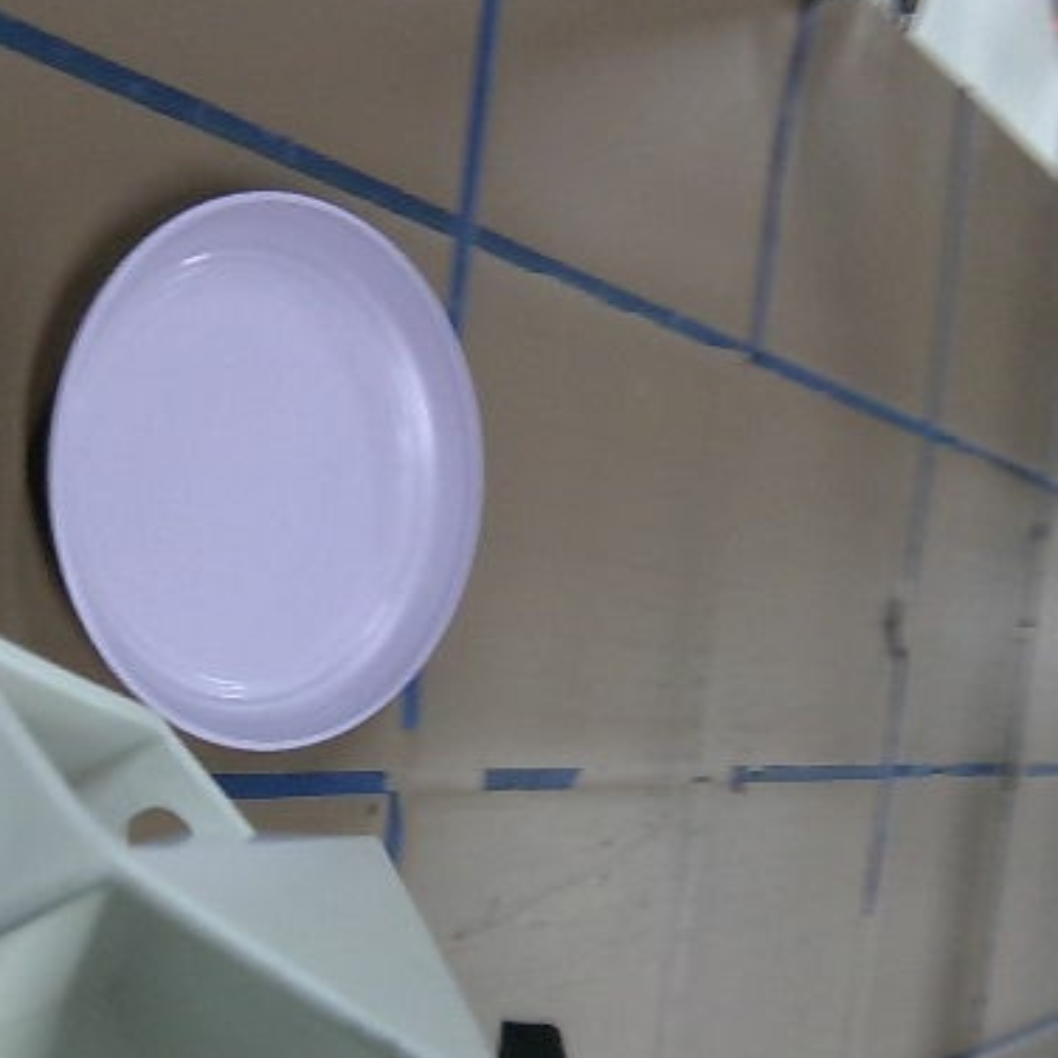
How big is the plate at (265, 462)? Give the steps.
Real size ≈ 19.5 cm
Opposite edges: (264, 195), (264, 747)
Size in the image = 747 − 195 = 552 px
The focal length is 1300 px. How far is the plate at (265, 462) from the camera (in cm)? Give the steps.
Depth = focal length × real size ÷ size in the image = 1300 × 19.5 ÷ 552 = 45.9 cm
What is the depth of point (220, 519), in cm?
47.1
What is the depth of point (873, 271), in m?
0.81
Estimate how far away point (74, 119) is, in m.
0.42
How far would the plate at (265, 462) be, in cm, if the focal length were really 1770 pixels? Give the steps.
Depth = focal length × real size ÷ size in the image = 1770 × 19.5 ÷ 552 = 62.5 cm
